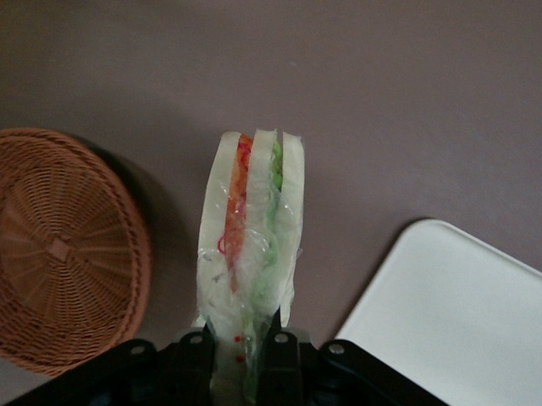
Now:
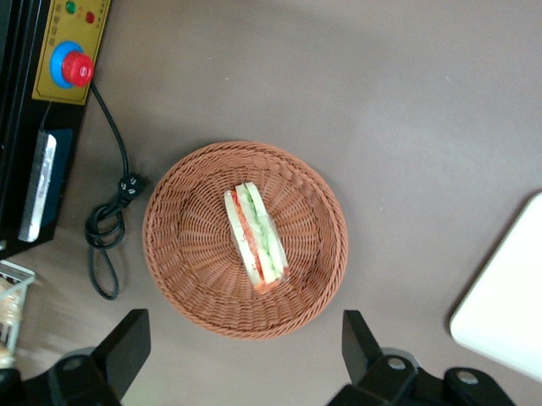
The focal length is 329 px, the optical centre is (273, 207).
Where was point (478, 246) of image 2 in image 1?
[340, 290]
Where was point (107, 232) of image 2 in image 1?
out of view
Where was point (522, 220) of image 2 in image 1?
[393, 259]
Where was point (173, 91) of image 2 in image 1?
out of view
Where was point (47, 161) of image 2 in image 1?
out of view
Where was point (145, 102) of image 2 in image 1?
out of view
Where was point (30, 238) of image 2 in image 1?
out of view
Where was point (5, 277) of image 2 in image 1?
out of view
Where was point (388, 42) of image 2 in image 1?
[222, 20]
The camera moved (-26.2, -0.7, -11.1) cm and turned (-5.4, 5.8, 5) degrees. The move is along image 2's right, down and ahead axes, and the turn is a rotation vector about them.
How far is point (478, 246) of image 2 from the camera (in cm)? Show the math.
In image 1: (340, 290)
Lens distortion: small
With the camera's turn undone = (340, 290) rotated by (5.4, -5.8, -5) degrees = (310, 252)
Parallax in x = 310 - 478 = -168 px
Pixels from centre = 310 - 273 = 37 px
Depth = (focal length * move right - pixels from centre * move ahead) / parallax = (329 * (-26.2) - 37 * (-11.1)) / (-168) = (-8619.8 - (-410.7)) / (-168) = -8209.1 / (-168) = 48.9 cm
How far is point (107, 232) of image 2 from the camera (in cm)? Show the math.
In image 1: out of view, so can't triangulate
Depth by eye ≈ 52.3 cm
